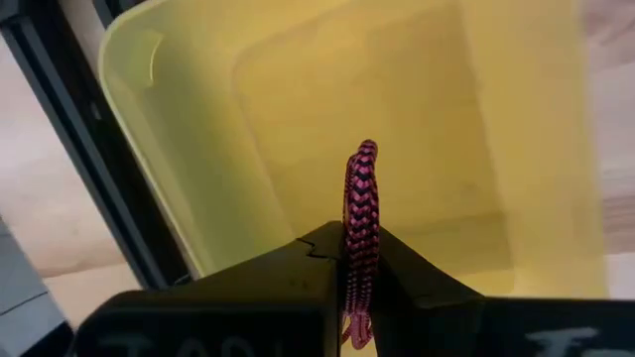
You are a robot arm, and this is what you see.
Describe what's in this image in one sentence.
A black gripper holds a short pink and black braided cord over an empty yellow container, with a black frame-like object beside it on a light wooden surface.
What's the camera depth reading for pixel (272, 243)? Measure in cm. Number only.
19.0
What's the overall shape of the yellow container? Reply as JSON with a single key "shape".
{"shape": "rectangular with rounded corners"}
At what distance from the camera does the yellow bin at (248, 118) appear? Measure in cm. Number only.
17.0
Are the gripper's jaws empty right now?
No, they're holding something.
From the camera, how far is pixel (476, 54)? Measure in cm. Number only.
14.0
